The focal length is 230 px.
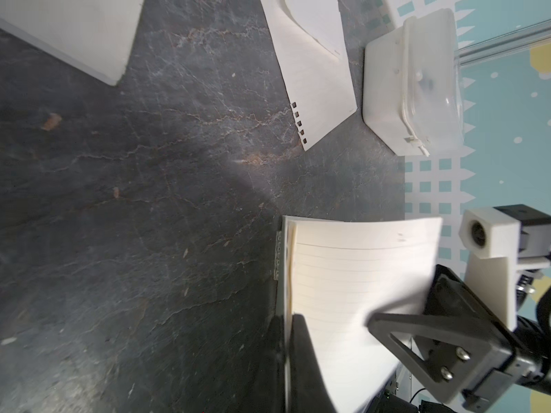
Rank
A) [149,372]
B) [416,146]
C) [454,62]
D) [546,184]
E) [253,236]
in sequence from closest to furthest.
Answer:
1. [149,372]
2. [253,236]
3. [454,62]
4. [416,146]
5. [546,184]

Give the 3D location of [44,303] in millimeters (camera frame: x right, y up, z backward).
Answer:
(-105, -41, -110)

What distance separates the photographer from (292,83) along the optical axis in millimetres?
244

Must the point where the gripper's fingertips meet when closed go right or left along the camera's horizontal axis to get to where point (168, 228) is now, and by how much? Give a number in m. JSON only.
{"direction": "left", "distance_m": 0.072}

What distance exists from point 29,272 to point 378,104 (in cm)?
42.3

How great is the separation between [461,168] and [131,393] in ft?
2.607

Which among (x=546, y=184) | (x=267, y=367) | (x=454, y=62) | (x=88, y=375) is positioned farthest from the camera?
(x=546, y=184)

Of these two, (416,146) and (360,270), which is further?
(416,146)

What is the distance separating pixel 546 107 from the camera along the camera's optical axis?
512 millimetres

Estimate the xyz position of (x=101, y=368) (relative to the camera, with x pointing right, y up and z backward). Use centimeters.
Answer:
(-9.1, -8.0, -12.7)

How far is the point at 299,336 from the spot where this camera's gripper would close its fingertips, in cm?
1.8

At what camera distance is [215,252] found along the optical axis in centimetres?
17.8

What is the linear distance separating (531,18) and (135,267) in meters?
0.864

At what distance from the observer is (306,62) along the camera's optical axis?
0.859 ft

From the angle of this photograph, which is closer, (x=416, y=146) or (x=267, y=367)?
(x=267, y=367)

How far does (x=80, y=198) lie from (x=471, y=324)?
0.871ft

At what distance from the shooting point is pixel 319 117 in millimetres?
285

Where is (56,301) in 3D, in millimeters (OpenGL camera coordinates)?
(-102, -42, -113)

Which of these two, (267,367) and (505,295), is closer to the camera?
(267,367)

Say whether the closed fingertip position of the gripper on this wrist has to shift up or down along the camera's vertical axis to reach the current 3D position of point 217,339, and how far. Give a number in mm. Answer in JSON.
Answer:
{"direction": "down", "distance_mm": 47}

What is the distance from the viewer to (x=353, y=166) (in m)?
0.370

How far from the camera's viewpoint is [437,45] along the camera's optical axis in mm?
325

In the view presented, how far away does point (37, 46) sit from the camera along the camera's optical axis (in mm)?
105

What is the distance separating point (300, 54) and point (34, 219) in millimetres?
258

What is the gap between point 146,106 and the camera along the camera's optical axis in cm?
14.0

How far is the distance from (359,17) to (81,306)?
0.497 meters

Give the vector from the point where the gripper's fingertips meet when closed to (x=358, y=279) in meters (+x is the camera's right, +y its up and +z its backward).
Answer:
(0.058, -0.003, -0.074)
